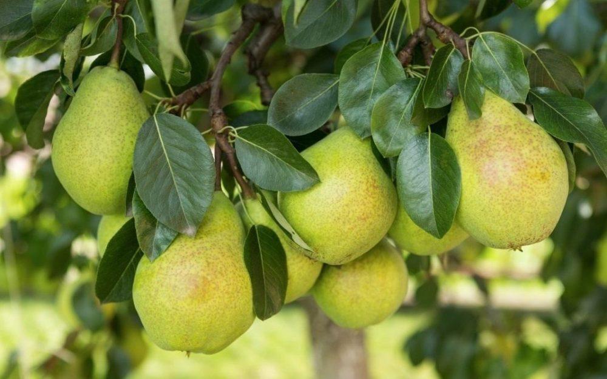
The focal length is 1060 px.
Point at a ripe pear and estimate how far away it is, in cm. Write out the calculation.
Location: (198, 285)
Endpoints: (172, 348), (231, 203)
Size in pixels = sqrt((231 - 172)^2 + (348 - 203)^2) = 157 px
Physical size: about 9.3 cm
Distance = focal length * physical size / size in pixels = 1060 * 9.3 / 157 = 62.8 cm
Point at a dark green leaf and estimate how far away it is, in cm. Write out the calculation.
Location: (174, 171)
Endpoints: (161, 113), (189, 234)
Size in pixels = sqrt((189 - 161)^2 + (234 - 113)^2) = 124 px
Physical size: about 7.3 cm
Distance = focal length * physical size / size in pixels = 1060 * 7.3 / 124 = 62.4 cm
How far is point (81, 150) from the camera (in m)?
0.654
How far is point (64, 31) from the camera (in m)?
0.649
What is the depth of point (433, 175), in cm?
61.3
